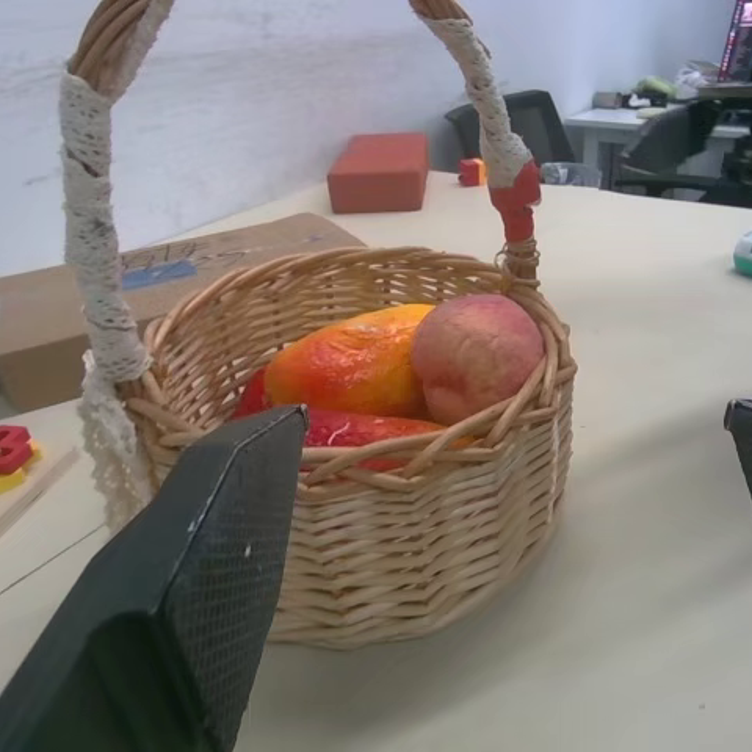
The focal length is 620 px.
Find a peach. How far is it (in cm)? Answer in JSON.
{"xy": [477, 345], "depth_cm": 25.6}
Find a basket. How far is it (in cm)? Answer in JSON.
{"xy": [397, 552], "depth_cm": 21.8}
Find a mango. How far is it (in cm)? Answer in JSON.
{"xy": [351, 367], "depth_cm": 28.4}
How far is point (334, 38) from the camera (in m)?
0.84
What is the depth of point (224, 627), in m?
0.07
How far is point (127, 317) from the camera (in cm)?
19.0
